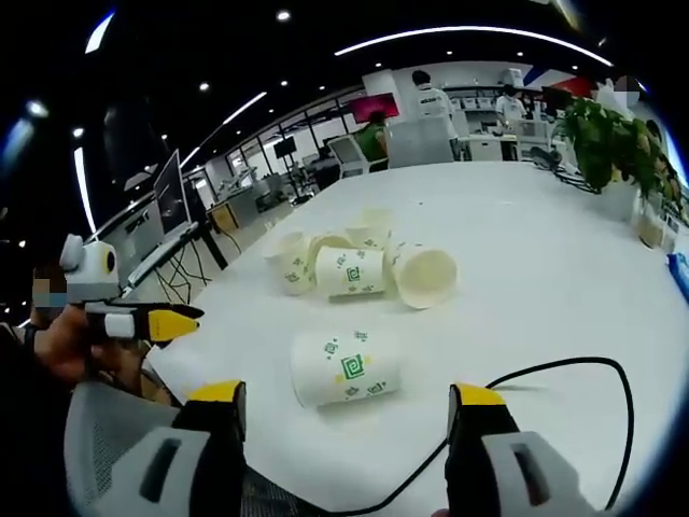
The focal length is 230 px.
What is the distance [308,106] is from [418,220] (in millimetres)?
5624

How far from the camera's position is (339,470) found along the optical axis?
13.4 cm

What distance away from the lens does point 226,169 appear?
530.2 centimetres

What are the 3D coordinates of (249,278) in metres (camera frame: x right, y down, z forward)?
(-0.220, 0.008, 0.483)

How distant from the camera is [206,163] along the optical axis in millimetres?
4908

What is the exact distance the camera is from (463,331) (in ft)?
0.697

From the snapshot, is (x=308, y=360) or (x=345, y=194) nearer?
(x=308, y=360)

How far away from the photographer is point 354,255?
11.41 inches

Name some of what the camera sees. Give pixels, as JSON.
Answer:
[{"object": "black cable", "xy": [571, 362]}]

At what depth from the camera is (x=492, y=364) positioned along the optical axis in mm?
169

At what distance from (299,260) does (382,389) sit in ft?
0.738

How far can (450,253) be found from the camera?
0.332 meters

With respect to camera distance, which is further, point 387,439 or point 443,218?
point 443,218

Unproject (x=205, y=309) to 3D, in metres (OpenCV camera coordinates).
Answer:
(-0.312, 0.077, 0.429)

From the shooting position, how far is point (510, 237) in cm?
31.3

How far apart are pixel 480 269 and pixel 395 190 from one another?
0.520 metres

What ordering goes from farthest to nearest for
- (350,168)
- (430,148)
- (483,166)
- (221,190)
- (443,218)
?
(221,190) → (350,168) → (430,148) → (483,166) → (443,218)

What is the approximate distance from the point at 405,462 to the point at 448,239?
0.344m
